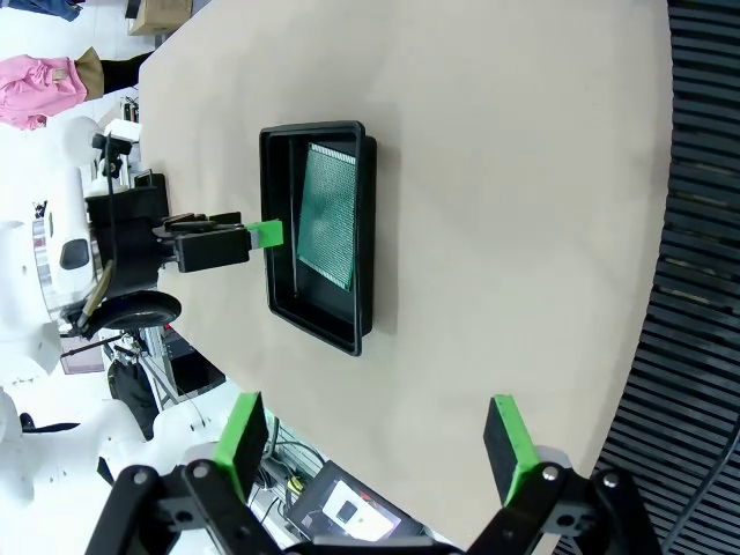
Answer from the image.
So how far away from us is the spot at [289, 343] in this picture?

48.4 cm, roughly.

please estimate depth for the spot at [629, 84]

The spot at [629, 84] sits about 16.9 cm away.

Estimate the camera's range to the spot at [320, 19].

Its depth is about 31.3 cm.

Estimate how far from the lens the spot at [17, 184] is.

Somewhere near 214.6 cm.

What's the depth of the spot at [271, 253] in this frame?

40.8 cm, roughly.

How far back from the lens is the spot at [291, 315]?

Maybe 40.7 cm.

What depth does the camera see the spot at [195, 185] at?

Approximately 58.2 cm.

